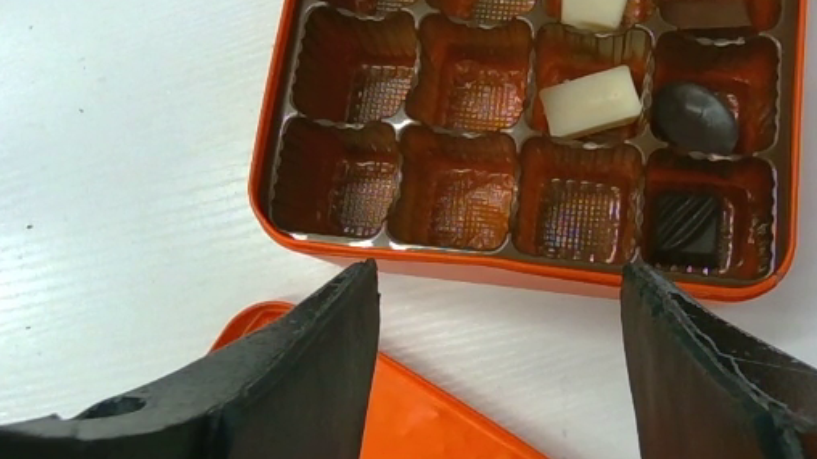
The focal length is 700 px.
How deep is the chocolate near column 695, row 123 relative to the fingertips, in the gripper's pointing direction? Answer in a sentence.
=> Only counting the approach direction, the chocolate near column 695, row 123 is forward of the fingertip plane by 10.7 cm.
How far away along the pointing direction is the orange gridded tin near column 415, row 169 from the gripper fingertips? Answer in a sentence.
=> In the pointing direction, the distance still to close between the jaws and the orange gridded tin near column 415, row 169 is 9.3 cm.
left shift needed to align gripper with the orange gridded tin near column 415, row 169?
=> yes
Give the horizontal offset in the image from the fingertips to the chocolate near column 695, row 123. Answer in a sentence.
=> To line the gripper up with the chocolate near column 695, row 123, it needs to move 7.4 cm to the right.
